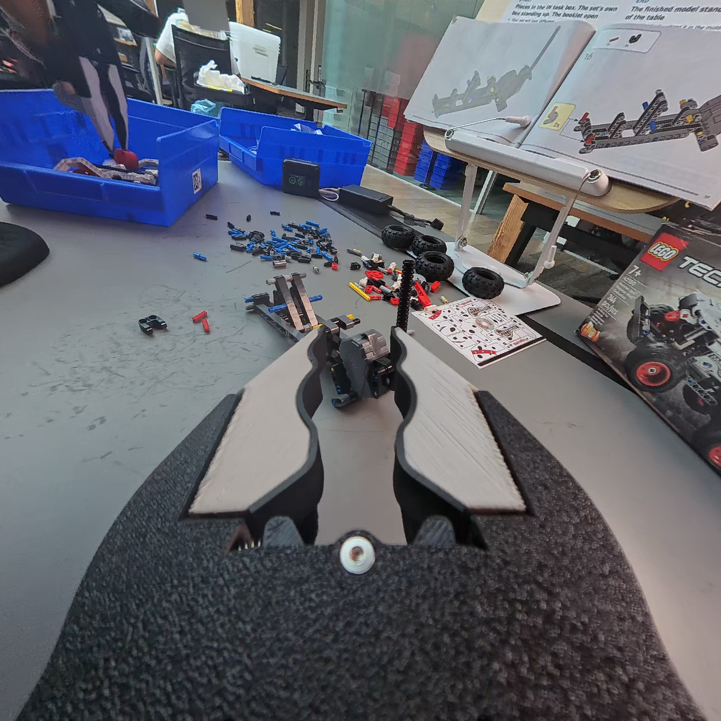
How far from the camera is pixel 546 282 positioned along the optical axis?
8.129 feet

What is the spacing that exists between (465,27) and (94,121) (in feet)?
1.710

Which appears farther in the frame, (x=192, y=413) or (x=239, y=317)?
(x=239, y=317)

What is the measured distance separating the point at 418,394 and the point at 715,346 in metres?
0.328

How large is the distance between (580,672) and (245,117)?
0.951m

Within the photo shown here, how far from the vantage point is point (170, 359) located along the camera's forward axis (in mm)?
239

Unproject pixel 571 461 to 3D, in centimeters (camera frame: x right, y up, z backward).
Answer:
(16.5, -7.9, -23.6)

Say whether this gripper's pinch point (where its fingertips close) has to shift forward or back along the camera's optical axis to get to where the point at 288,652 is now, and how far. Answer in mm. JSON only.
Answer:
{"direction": "back", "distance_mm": 111}

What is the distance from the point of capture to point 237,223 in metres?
0.467

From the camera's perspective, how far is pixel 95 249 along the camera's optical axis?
0.339m

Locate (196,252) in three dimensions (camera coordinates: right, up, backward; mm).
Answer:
(-204, 135, -377)

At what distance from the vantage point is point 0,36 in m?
1.836

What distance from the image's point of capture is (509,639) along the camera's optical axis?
0.140 feet

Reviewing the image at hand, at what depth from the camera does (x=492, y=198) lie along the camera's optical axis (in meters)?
4.289

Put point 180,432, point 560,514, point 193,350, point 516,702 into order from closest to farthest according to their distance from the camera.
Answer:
point 516,702
point 560,514
point 180,432
point 193,350

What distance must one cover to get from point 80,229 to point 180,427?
0.340m

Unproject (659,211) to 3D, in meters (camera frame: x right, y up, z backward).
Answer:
(1.952, 0.974, -1.974)

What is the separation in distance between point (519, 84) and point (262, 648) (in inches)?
20.92

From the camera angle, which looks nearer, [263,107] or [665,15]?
[665,15]

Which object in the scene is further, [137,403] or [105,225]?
[105,225]

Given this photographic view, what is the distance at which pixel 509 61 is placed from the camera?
0.371 meters

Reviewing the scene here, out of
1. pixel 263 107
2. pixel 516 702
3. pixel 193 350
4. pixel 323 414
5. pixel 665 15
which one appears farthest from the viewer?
pixel 263 107

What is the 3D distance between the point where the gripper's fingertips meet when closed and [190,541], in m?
0.112

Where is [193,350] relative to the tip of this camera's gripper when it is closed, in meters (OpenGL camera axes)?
(-0.139, -0.006, -0.099)

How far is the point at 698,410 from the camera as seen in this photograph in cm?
26.5

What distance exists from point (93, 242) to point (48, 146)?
0.232 metres

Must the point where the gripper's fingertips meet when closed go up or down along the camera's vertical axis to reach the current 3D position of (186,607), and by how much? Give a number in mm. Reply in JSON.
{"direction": "down", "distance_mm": 52}
